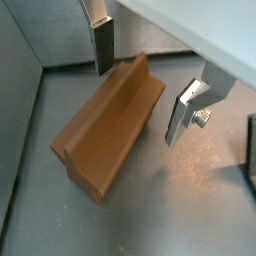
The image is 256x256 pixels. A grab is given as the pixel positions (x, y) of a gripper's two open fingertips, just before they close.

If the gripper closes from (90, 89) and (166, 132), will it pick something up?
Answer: Yes

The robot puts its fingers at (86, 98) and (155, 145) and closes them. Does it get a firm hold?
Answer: Yes

